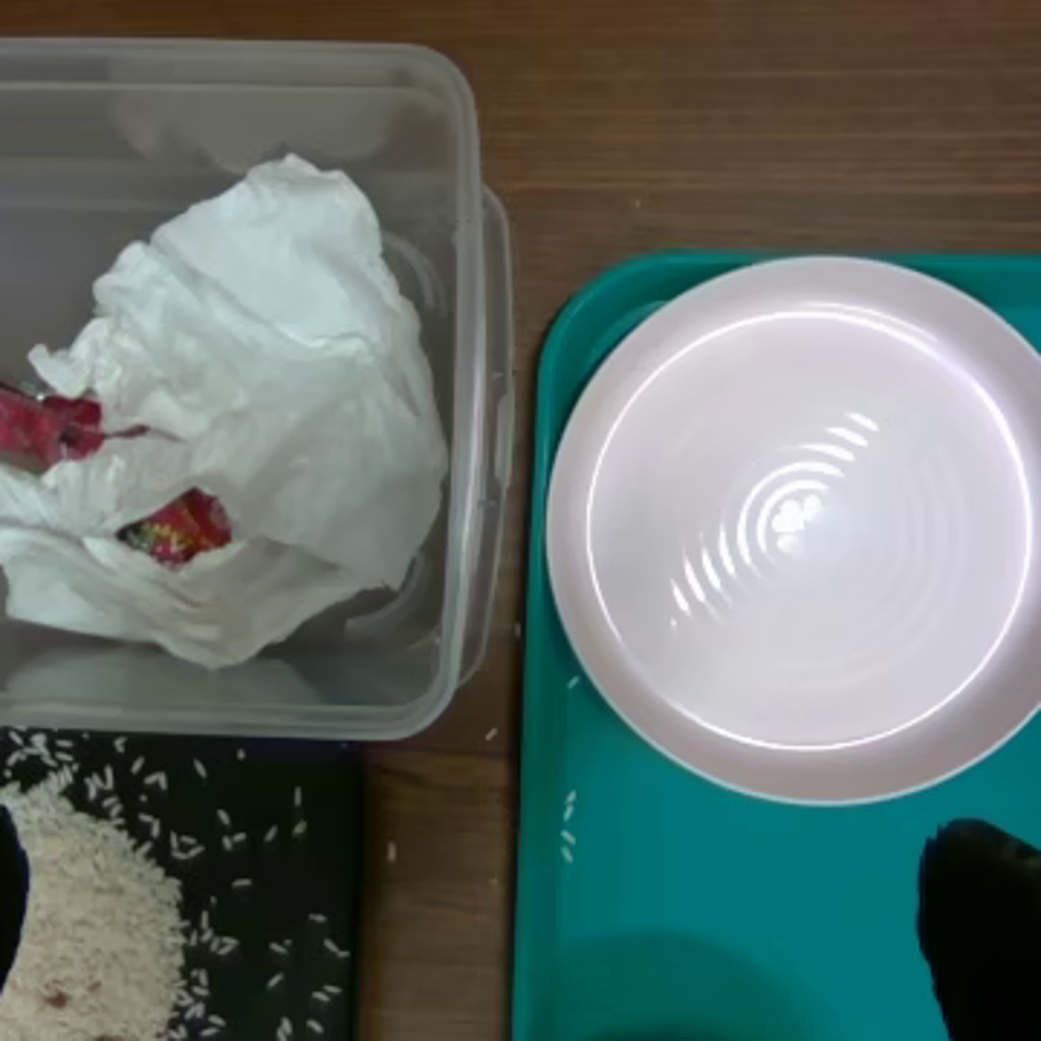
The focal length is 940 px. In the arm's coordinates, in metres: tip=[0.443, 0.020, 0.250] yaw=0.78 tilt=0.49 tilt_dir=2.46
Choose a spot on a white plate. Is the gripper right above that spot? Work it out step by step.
White plate: at (825, 510)
Where the gripper would land: (509, 639)
Error right in the image ≈ 0.111 m
Error up in the image ≈ 0.048 m
Image right, in the arm's axes = (cos(yaw), sin(yaw)) = (cos(0.78), sin(0.78)) = (0.711, 0.703)
Image up, in the arm's axes = (-sin(yaw), cos(yaw)) = (-0.703, 0.711)
Move = error right × image right + error up × image up = 0.111 × (0.711, 0.703) + 0.048 × (-0.703, 0.711) = (0.045, 0.112) m
New position = tip + move = (0.443, 0.020) + (0.045, 0.112) = (0.488, 0.132) m
Length of the move = √(0.045² + 0.112²) = 0.121 m
Lined up (within 0.02 m)? 0.121 ≥ 0.02, so no
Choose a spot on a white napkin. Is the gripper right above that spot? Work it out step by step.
White napkin: at (247, 351)
Where the gripper would land: (509, 639)
Error right in the image ≈ -0.092 m
Error up in the image ≈ 0.099 m
Image right, in the arm's axes = (cos(yaw), sin(yaw)) = (cos(0.78), sin(0.78)) = (0.711, 0.703)
Image up, in the arm's axes = (-sin(yaw), cos(yaw)) = (-0.703, 0.711)
Move = error right × image right + error up × image up = -0.092 × (0.711, 0.703) + 0.099 × (-0.703, 0.711) = (-0.135, 0.006) m
New position = tip + move = (0.443, 0.020) + (-0.135, 0.006) = (0.308, 0.026) m
Length of the move = √((-0.135)² + 0.006²) = 0.135 m
Lined up (within 0.02 m)? 0.135 ≥ 0.02, so no
